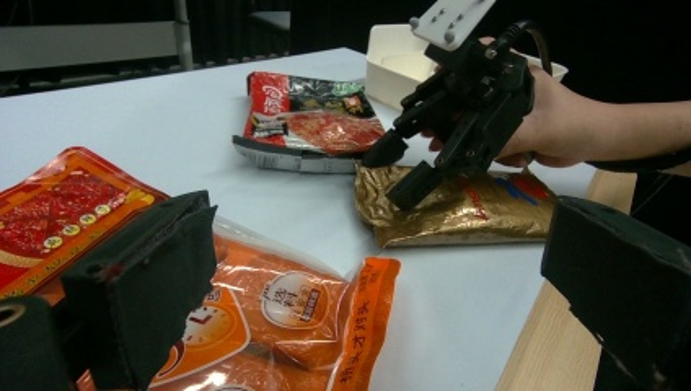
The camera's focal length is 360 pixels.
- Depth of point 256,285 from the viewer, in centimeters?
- Approximately 19.0 centimeters.
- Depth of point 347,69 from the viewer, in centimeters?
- Approximately 61.7 centimeters.
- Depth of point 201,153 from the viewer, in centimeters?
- Approximately 32.7 centimeters.
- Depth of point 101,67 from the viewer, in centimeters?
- Approximately 167.6 centimeters.
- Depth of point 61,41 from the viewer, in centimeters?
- Approximately 138.4 centimeters.
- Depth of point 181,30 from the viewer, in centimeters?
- Approximately 167.9 centimeters.
